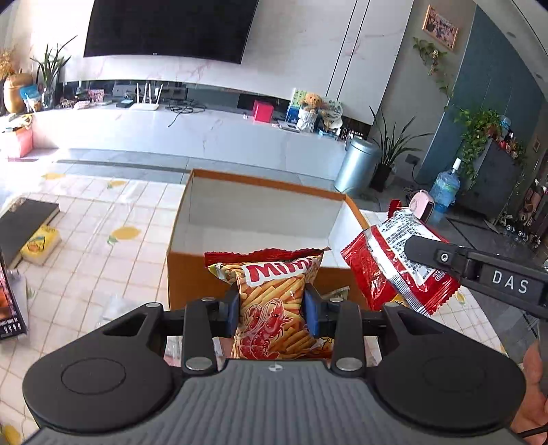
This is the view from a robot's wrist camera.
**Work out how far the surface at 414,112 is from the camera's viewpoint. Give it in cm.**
The camera is 191 cm from the surface at 414,112.

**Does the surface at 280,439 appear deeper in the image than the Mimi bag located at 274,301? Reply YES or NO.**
NO.

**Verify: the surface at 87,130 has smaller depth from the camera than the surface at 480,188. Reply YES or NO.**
YES.

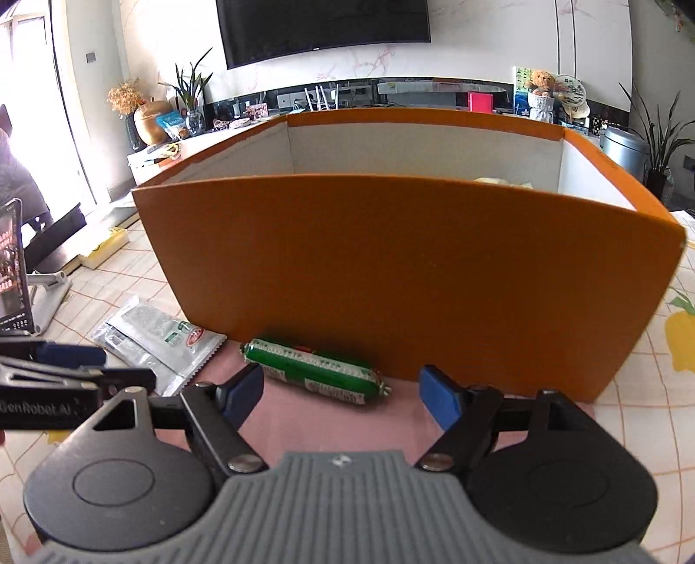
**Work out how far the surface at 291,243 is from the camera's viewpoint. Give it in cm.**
The camera is 14 cm from the surface at 291,243.

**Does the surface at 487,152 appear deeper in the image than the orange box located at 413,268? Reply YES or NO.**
YES.

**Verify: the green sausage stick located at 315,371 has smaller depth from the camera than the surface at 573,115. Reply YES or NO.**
YES.

